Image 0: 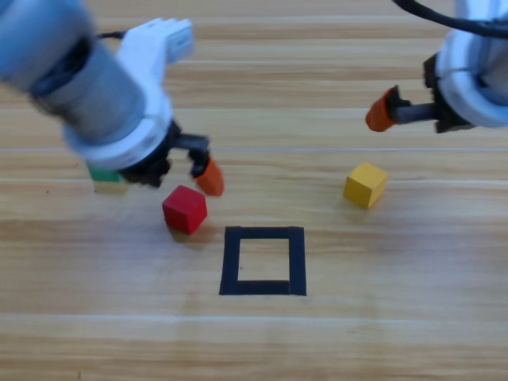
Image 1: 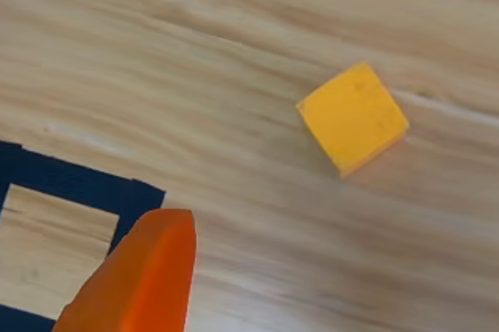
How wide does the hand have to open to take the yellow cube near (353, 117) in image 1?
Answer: About 41 millimetres.
